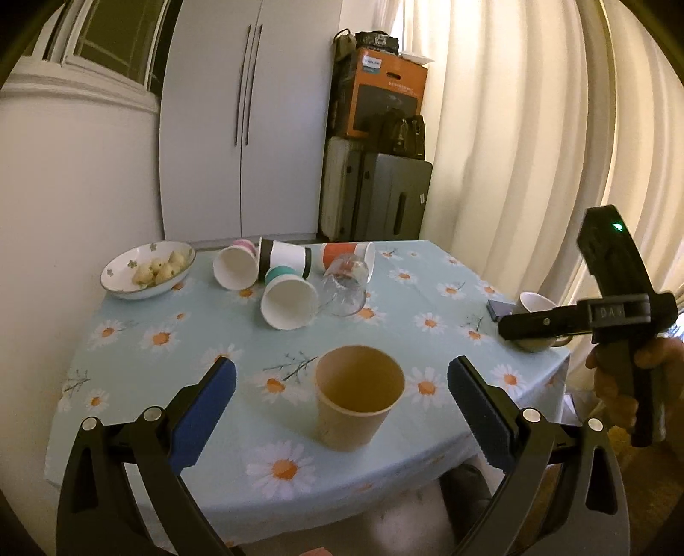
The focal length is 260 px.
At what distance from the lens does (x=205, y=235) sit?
4.717ft

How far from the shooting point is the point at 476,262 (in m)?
1.081

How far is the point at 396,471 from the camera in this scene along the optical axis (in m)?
0.203

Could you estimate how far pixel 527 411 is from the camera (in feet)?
0.206

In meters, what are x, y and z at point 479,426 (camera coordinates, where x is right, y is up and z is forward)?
(0.049, -0.050, 0.076)

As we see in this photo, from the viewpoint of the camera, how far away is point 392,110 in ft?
3.394

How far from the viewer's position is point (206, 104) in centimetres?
104.4

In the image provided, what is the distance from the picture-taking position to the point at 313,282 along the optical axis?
0.454 meters

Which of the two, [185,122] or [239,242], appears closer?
[239,242]

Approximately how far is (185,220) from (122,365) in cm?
137.7

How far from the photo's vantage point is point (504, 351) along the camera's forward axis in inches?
13.53

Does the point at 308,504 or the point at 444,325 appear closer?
the point at 308,504

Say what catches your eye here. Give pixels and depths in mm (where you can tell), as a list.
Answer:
- glass (347, 285)
- brown paper cup (358, 398): 227 mm
- table (214, 325): 332 mm

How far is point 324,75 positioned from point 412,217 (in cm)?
100.4

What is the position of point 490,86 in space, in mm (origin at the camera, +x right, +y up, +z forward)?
(623, 843, 742)

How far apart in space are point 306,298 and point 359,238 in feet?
3.364

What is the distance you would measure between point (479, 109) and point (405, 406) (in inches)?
47.78

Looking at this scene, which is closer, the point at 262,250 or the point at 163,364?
the point at 163,364
